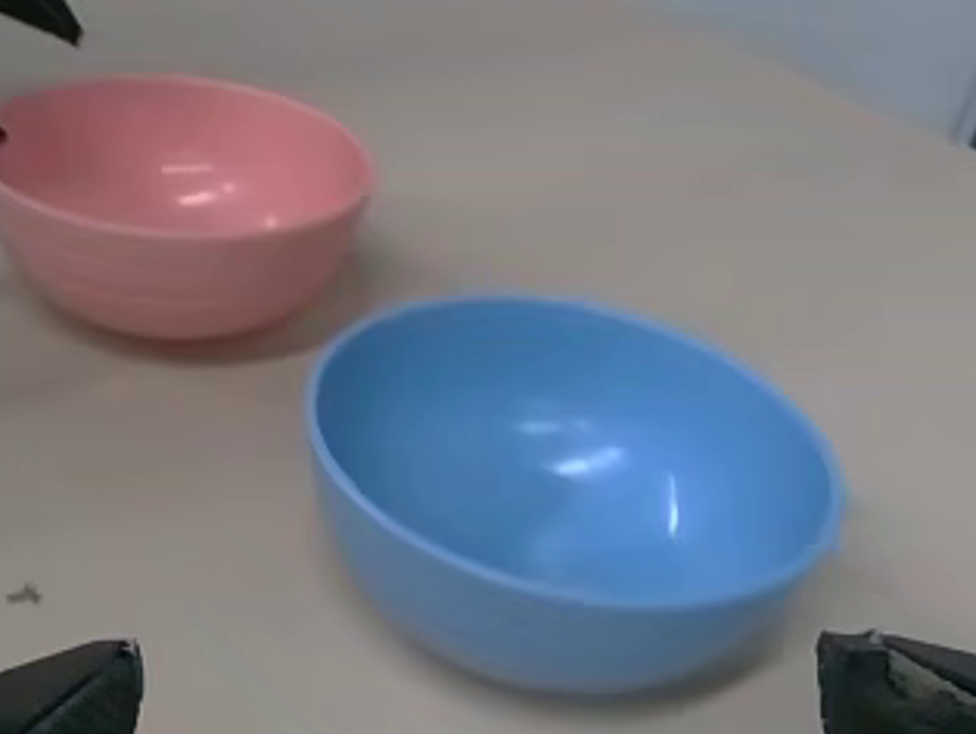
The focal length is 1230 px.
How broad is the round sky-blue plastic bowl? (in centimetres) 12.0
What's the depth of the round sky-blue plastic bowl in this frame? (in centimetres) 34.0
